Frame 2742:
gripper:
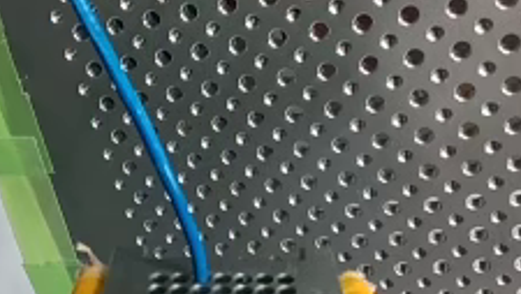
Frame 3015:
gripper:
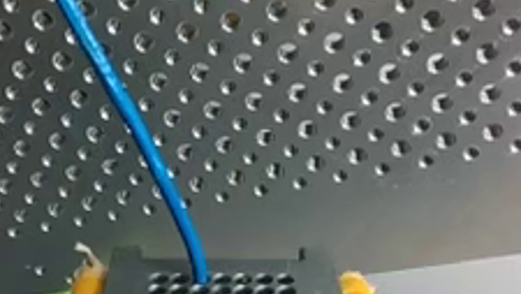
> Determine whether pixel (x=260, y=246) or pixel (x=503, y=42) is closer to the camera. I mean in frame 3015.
Pixel (x=503, y=42).
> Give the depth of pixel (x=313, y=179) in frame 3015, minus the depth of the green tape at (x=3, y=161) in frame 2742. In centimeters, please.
-6.2 cm.
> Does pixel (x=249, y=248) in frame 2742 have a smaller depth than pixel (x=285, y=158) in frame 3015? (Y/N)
N.
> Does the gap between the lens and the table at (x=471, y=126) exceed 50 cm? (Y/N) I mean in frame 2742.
N.
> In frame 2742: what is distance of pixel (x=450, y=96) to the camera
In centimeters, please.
~33.4 cm.
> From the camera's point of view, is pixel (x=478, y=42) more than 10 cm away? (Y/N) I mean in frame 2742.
Y.
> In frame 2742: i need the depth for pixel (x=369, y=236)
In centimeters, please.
~38.0 cm.
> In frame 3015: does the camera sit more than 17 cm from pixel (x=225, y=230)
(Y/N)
Y.
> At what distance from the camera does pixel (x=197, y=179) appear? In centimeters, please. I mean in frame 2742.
~38.5 cm.
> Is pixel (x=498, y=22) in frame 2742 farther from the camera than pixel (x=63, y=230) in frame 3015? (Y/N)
N.
